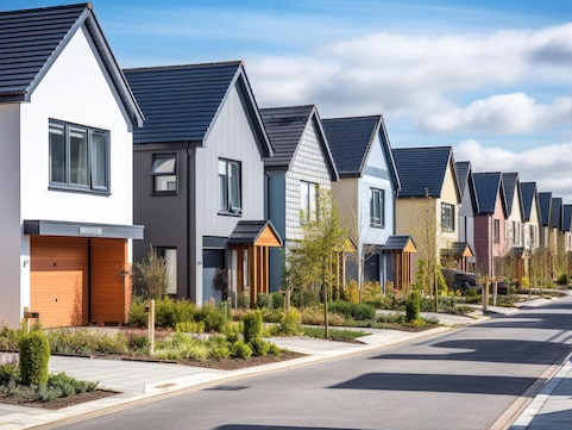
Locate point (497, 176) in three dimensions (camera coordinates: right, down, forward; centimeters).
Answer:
(1617, -291, 7647)

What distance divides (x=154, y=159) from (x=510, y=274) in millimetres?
40742

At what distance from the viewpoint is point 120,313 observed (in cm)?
2934

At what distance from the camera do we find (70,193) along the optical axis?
2709cm

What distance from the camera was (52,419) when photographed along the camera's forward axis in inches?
520

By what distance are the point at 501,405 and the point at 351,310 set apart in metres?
20.2

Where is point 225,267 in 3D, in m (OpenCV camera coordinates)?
(-2.14, 1.85, 35.29)

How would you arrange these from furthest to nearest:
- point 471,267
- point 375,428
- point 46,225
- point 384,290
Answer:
point 471,267 → point 384,290 → point 46,225 → point 375,428

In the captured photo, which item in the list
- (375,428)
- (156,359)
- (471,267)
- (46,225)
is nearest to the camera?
(375,428)

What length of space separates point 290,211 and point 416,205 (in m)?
19.8

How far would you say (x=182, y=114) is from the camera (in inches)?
1334

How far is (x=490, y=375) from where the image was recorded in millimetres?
18634

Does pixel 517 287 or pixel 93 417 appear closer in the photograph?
pixel 93 417

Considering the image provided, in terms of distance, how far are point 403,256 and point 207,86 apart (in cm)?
2229

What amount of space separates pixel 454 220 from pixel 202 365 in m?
45.8

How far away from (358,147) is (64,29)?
23863 mm

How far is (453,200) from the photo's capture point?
63445 millimetres

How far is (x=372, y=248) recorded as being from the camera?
4494 cm

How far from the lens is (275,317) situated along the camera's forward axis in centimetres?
3053

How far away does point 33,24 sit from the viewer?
2746 centimetres

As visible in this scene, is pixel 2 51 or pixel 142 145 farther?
pixel 142 145

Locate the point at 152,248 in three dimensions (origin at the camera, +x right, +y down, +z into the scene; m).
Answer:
(-4.45, 1.11, 33.30)

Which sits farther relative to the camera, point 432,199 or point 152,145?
point 432,199
